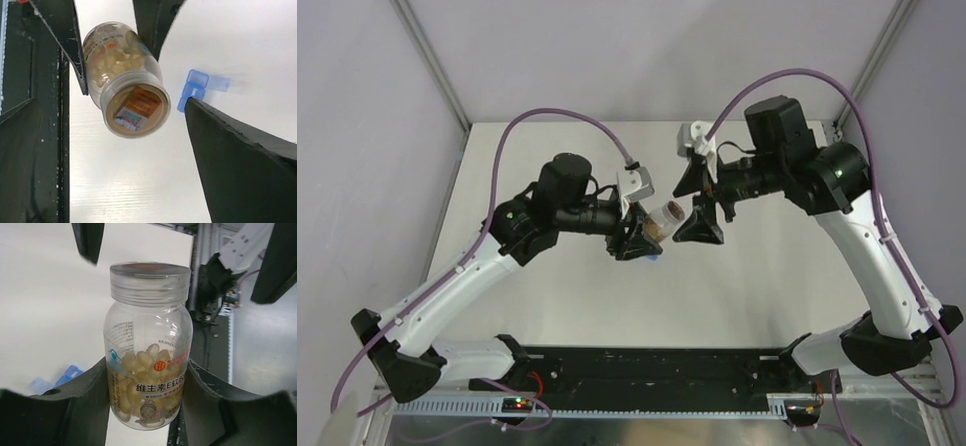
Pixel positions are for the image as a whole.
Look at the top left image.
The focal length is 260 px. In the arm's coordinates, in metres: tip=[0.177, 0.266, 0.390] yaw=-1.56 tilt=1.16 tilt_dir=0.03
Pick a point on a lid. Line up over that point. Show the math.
Lid: at (136, 109)
Going straight down, the gripper lands at: (113, 103)
Error right in the picture ≈ 0.013 m
Error up in the picture ≈ -0.003 m
Picture right, in the arm's axes = (cos(yaw), sin(yaw)) = (cos(-1.56), sin(-1.56)) = (0.011, -1.000)
Picture up, in the arm's axes = (-sin(yaw), cos(yaw)) = (1.000, 0.011)
Move = error right × picture right + error up × picture up = 0.013 × (0.011, -1.000) + (-0.003) × (1.000, 0.011) = (-0.003, -0.013) m
New position = tip + move = (0.177, 0.266) + (-0.003, -0.013) = (0.174, 0.253) m
Distance to move = √((-0.003)² + (-0.013)²) = 0.013 m
Lined up to begin with (within 0.02 m)? 0.013 < 0.02, so yes
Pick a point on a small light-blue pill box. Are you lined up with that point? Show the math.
Small light-blue pill box: at (197, 87)
Going straight down, the gripper lands at: (113, 103)
Error right in the picture ≈ 0.145 m
Error up in the picture ≈ 0.084 m
Picture right, in the arm's axes = (cos(yaw), sin(yaw)) = (cos(-1.56), sin(-1.56)) = (0.011, -1.000)
Picture up, in the arm's axes = (-sin(yaw), cos(yaw)) = (1.000, 0.011)
Move = error right × picture right + error up × picture up = 0.145 × (0.011, -1.000) + 0.084 × (1.000, 0.011) = (0.086, -0.144) m
New position = tip + move = (0.177, 0.266) + (0.086, -0.144) = (0.263, 0.122) m
Distance to move = √(0.086² + (-0.144)²) = 0.168 m
Lined up (within 0.02 m)? 0.168 ≥ 0.02, so no
